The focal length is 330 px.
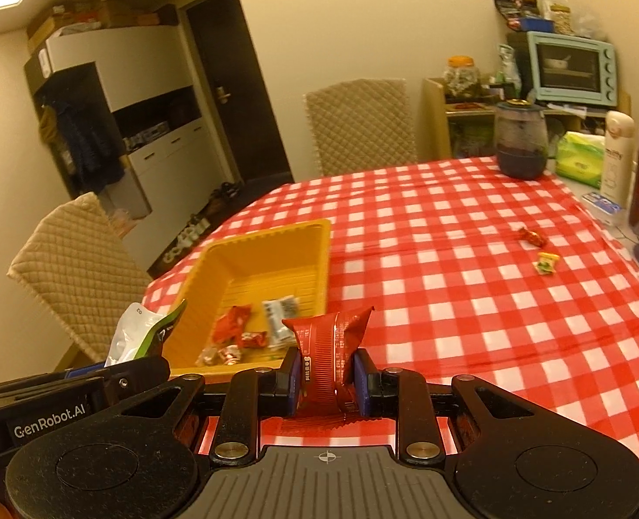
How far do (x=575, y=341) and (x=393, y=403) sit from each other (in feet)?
1.050

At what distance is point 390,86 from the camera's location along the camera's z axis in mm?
1174

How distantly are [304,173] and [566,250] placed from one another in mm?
1425

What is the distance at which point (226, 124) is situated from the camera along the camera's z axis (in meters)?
3.161

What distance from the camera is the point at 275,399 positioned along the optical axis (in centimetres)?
9.0

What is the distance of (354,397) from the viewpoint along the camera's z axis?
0.119 metres

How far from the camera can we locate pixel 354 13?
1171 millimetres

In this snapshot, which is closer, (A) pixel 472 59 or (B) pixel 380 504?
(B) pixel 380 504

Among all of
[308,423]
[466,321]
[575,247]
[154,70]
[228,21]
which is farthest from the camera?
[228,21]

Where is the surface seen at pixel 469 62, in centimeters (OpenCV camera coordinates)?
(62.0, -83.8, 108.3)

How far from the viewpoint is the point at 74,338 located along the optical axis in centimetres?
72.6

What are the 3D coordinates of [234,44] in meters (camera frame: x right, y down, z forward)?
(-0.851, -2.141, 2.653)

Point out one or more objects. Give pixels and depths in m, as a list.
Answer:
- red checked tablecloth (481, 307): 0.356 m
- basket (301, 233): 0.497 m
- red candy (532, 237): 0.412 m
- yellow-green candy (546, 266): 0.368 m
- red snack packet (330, 351): 0.130 m

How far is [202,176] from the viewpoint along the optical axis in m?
2.951

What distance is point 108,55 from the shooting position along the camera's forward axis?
1.693 metres

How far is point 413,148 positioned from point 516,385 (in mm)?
1187

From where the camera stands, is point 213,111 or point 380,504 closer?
point 380,504

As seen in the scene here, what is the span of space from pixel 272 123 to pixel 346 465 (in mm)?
3351
